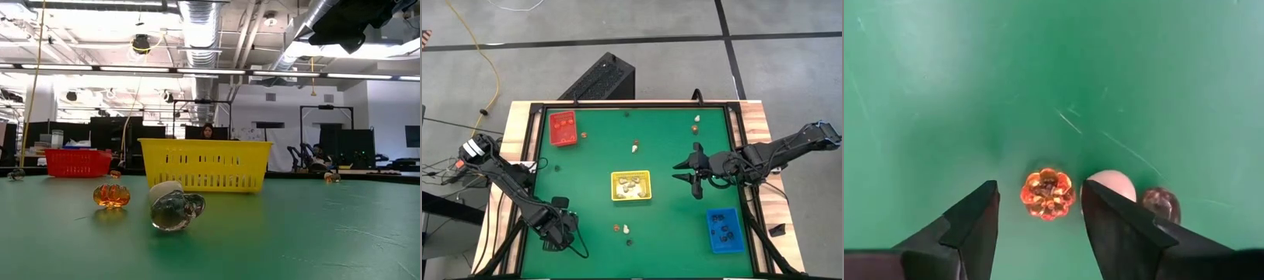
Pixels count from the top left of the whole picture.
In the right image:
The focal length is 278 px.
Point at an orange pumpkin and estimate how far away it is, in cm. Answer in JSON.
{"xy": [1048, 193], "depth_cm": 12.3}
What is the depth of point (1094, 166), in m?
0.130
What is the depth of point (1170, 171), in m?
0.130
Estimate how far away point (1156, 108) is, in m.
0.121
